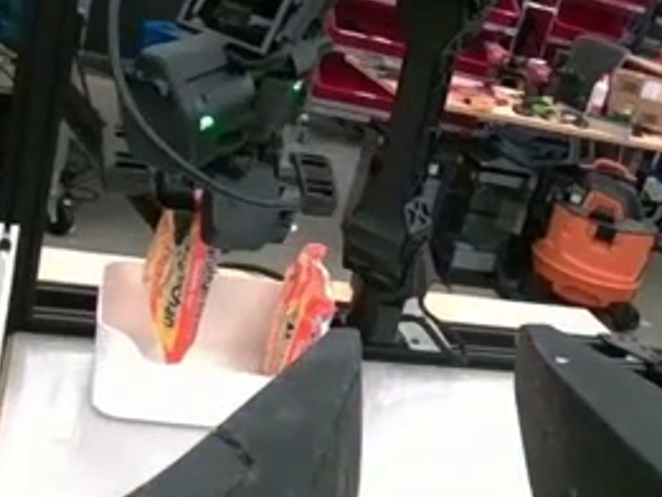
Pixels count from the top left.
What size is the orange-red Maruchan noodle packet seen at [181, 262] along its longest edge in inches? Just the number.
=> 4.7
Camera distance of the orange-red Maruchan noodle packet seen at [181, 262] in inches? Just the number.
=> 25.1
